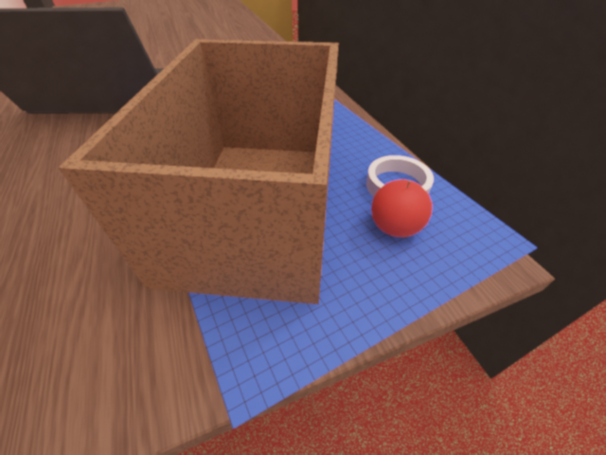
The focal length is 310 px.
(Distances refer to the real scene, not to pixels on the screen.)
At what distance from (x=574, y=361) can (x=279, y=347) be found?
1285 mm

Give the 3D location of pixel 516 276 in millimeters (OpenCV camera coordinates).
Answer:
(253, 58, 361)

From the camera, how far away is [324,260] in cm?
37.8

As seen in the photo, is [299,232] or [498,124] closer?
[299,232]

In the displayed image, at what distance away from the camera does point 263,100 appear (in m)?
0.473

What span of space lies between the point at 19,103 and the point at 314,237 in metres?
0.732

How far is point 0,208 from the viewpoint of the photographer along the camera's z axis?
0.447 metres

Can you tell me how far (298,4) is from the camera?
160.3cm

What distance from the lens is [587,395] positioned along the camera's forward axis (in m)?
0.996

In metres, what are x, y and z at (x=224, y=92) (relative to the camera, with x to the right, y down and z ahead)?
(-0.120, -0.208, 0.470)

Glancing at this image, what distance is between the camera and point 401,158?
1.578 feet

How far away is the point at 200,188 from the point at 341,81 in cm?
137.2

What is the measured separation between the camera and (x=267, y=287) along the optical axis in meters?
0.322

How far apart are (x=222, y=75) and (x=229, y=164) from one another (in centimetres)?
13.3

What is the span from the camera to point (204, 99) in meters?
0.446

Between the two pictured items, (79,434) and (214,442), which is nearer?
(79,434)

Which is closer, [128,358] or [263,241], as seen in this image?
[263,241]

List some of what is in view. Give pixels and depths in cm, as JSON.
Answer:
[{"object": "laptop", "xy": [71, 60], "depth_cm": 52.7}]
